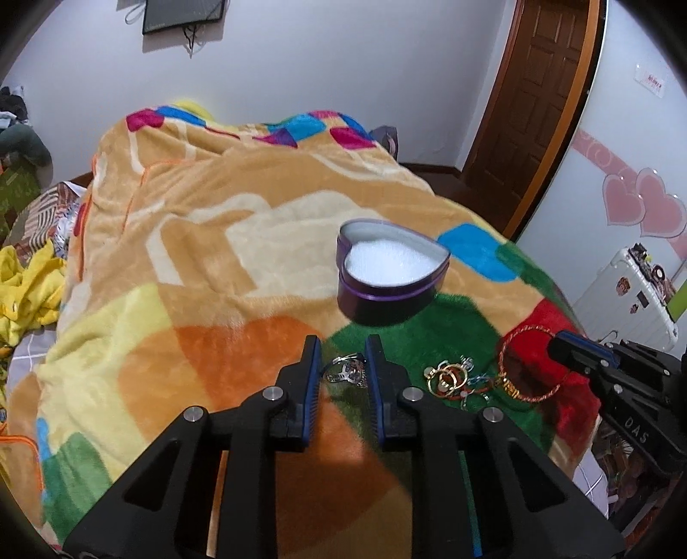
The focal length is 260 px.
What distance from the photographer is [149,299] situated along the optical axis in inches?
5.58

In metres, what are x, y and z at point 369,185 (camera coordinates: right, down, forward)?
(0.035, -0.125, 0.345)

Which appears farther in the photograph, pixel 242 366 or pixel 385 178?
pixel 385 178

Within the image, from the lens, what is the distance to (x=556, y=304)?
0.237 metres

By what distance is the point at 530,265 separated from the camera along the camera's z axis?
30.0cm

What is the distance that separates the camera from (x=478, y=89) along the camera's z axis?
4.918 ft

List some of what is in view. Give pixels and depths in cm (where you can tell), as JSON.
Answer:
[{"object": "silver ring", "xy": [346, 372]}, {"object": "brown door", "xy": [536, 99], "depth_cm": 112.6}, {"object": "purple heart-shaped tin", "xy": [393, 275], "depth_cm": 20.5}, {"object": "white suitcase", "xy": [630, 292]}, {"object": "colourful patchwork blanket", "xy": [193, 258], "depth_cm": 21.1}]

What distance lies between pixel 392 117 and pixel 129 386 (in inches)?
72.98

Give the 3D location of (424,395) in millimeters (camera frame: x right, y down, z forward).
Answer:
(26, 39, 78)

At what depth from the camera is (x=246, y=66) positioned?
3.096 feet

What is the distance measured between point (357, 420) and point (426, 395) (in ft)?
0.250

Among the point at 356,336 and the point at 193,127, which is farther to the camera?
the point at 193,127

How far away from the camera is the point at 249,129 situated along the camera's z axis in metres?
0.676

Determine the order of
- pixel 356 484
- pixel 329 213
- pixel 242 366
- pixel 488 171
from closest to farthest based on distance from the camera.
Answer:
pixel 356 484 → pixel 242 366 → pixel 329 213 → pixel 488 171

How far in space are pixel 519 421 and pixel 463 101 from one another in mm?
2179

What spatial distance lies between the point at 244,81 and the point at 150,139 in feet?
3.117

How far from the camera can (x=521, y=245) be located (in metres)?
1.091

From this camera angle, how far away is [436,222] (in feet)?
1.023
